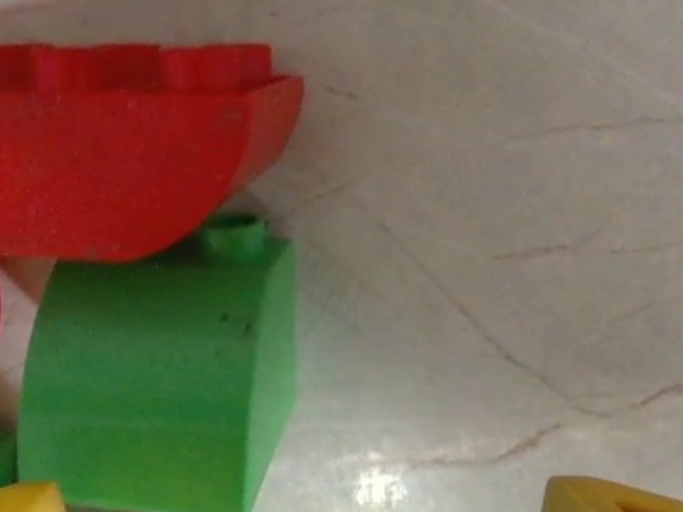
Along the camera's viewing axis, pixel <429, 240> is 11 cm out.
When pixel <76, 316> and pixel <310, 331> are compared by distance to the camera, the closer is pixel <76, 316>.
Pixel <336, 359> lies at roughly 12 cm from the camera.
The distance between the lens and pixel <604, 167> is 10 cm.
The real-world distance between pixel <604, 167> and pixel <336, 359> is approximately 5 cm.
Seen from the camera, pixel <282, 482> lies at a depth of 13 cm.
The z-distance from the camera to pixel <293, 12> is 10 cm.
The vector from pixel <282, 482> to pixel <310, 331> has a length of 3 cm.
